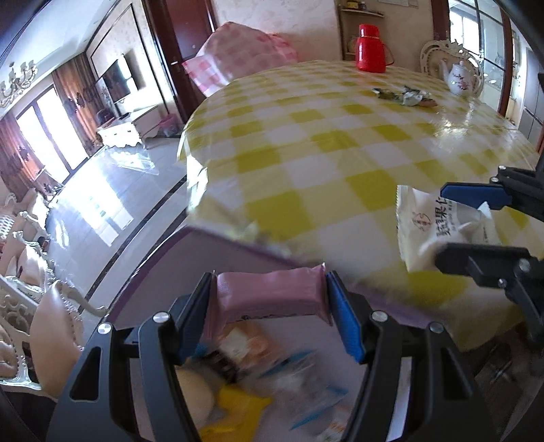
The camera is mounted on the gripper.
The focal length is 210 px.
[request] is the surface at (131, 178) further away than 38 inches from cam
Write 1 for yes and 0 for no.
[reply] 1
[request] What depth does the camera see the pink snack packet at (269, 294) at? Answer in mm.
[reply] Somewhere near 97 millimetres.
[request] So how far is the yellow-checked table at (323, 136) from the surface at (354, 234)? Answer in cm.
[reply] ~18.1 centimetres
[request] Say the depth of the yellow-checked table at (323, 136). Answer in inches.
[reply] Maybe 11.4 inches.
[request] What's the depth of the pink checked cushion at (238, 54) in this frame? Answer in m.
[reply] Looks like 0.948 metres.
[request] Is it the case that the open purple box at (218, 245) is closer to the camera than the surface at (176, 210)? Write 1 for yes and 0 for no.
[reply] 1
